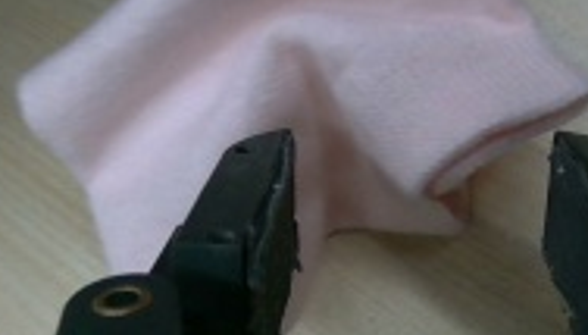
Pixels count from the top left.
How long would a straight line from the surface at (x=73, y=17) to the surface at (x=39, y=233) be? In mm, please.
A string stretched from the surface at (x=73, y=17) to the surface at (x=39, y=233) would measure 59 mm.
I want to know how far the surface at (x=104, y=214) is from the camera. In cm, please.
The surface at (x=104, y=214) is at a depth of 10.2 cm.
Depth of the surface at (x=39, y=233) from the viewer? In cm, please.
The distance between the lens and the surface at (x=39, y=233) is 17.3 cm.
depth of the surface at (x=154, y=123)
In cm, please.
The estimated depth of the surface at (x=154, y=123) from the camera is 9.7 cm.
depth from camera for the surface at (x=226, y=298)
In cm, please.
Looking through the camera, the surface at (x=226, y=298) is about 7.0 cm away.
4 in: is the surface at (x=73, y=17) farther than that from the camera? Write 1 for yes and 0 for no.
1
